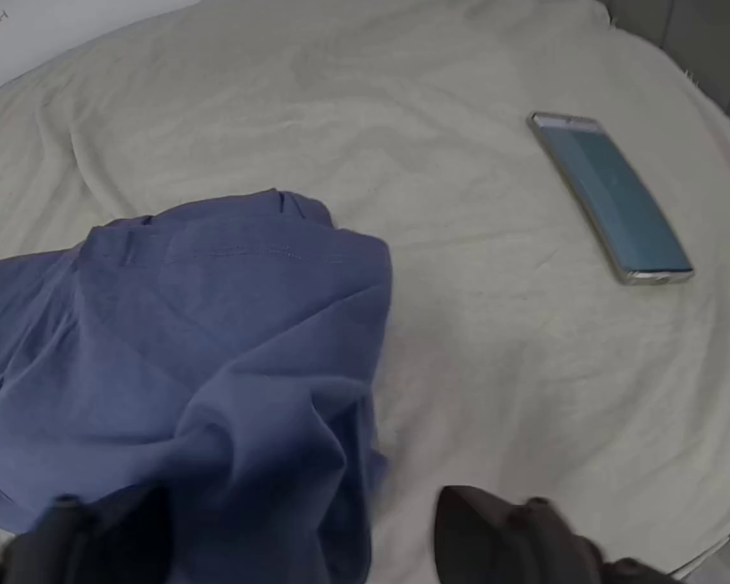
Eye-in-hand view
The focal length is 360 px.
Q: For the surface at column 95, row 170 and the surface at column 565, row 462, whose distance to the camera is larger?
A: the surface at column 95, row 170
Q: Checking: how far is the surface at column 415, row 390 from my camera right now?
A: 0.15 m
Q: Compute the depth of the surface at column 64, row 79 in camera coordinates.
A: 0.45 m
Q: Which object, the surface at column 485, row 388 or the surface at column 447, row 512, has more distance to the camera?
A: the surface at column 485, row 388
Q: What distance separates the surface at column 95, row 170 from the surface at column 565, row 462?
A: 0.39 m
